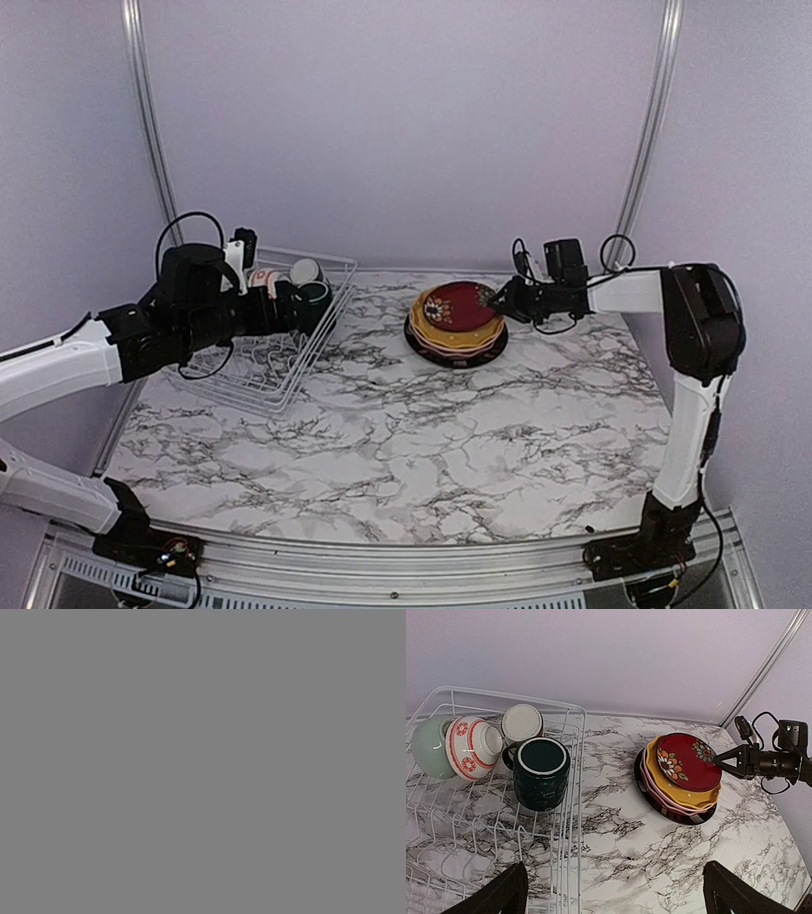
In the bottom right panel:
Question: Estimate how far the pale cup located at (521, 722) sits to the left or right of the gripper tips. Answer in centimetres.
Answer: left by 14.3 cm

Question: Is the pale green bowl located at (428, 745) less than 60 cm from the gripper's fingertips?
Answer: yes

Question: left or right of the gripper, the dark teal mug located at (540, 771)?
Answer: left

Question: How much more must the gripper move forward for its fingers to be level with the dark teal mug located at (540, 771) in centimetres?
Answer: 18.0 cm

Question: Looking at this wrist-camera photo, should the end effector go up or down to be pointed right at the pale cup located at (521, 722)?
Answer: up

Question: Does the TCP fall short of the pale cup located at (521, 722) after 60 cm along its heading?
Answer: no

